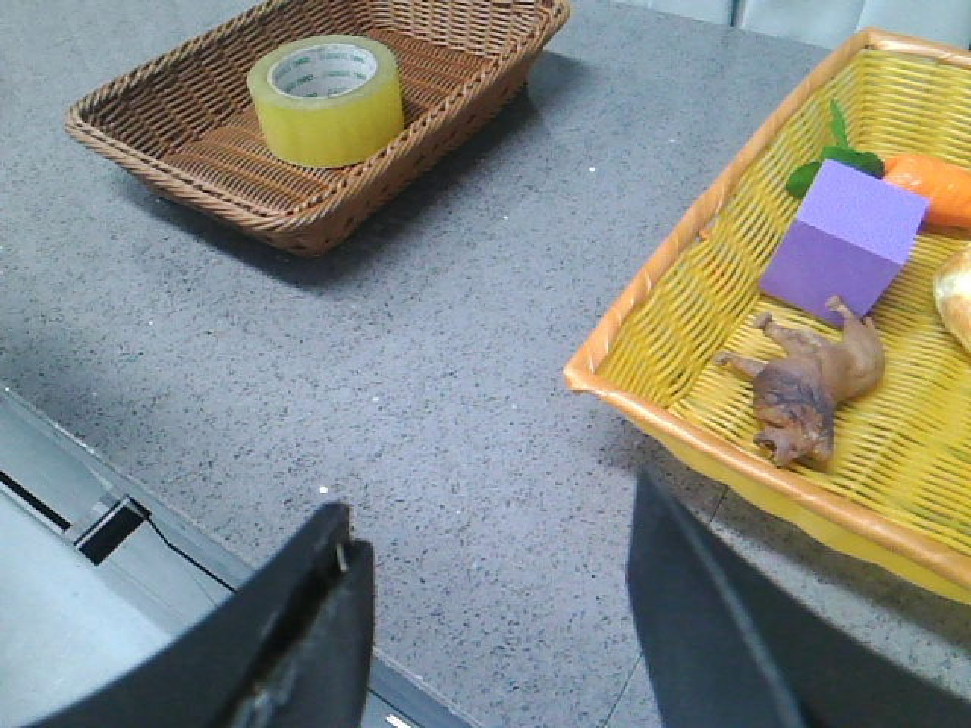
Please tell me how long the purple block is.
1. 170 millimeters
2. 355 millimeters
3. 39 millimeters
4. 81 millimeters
4
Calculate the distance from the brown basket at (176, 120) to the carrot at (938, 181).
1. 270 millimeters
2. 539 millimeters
2
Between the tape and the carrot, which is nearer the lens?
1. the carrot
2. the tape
1
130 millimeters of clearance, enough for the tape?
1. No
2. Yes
2
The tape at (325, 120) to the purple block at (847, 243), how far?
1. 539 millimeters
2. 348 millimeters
2
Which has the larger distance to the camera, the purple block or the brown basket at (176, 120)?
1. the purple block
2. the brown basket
2
